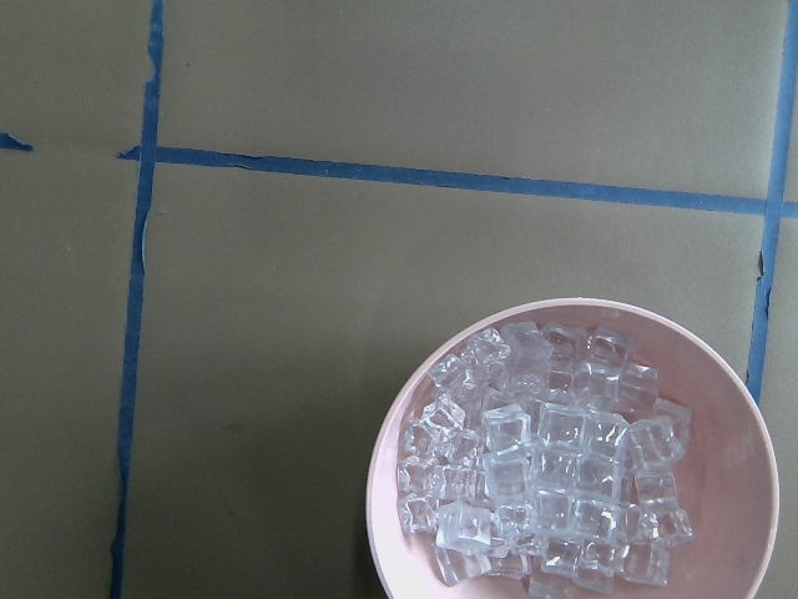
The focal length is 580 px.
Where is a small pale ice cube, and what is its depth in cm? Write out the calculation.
Location: (458, 567)
Edge pixels: (438, 568), (478, 554)
Size in pixels = √((478 − 438)² + (568 − 554)²) = 42 px
True size ≈ 2.4 cm
Distance from the camera = focal length × true size / size in pixels = 580 × 2.4 / 42 = 33.1 cm
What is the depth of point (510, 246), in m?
0.373
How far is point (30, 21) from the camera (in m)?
0.366
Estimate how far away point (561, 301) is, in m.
0.278
